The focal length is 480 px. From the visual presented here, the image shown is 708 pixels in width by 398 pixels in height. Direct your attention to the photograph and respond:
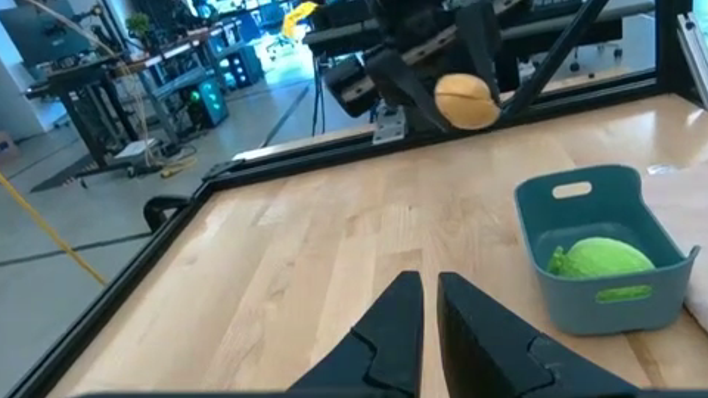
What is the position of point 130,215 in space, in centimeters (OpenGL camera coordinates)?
(-147.2, -11.5, -326.9)

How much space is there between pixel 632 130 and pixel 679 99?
0.374 feet

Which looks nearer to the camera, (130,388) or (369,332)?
(369,332)

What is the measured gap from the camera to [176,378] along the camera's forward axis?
413 mm

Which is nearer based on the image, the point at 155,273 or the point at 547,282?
the point at 547,282

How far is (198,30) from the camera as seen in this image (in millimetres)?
4405

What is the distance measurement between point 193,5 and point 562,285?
15.598ft

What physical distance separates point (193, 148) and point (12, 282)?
1579 mm

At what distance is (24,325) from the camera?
234.2 cm

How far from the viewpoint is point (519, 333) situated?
0.072m

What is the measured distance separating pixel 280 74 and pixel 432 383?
17.710 feet

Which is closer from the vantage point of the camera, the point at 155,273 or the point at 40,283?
the point at 155,273

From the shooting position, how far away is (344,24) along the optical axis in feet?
3.773

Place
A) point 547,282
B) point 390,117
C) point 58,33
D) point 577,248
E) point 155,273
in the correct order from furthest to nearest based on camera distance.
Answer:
point 58,33, point 390,117, point 155,273, point 577,248, point 547,282

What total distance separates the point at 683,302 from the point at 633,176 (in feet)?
0.377

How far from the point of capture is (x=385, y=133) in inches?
30.15

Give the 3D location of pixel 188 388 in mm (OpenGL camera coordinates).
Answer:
(-136, -156, -397)

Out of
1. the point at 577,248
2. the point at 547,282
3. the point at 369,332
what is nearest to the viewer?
the point at 369,332

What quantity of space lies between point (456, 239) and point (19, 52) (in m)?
4.210

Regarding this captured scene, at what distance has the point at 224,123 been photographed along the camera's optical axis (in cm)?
445.3

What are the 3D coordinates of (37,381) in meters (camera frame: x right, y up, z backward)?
(-0.289, -0.167, -0.451)

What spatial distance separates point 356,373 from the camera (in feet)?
0.201

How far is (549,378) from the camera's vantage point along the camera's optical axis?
5.8 cm
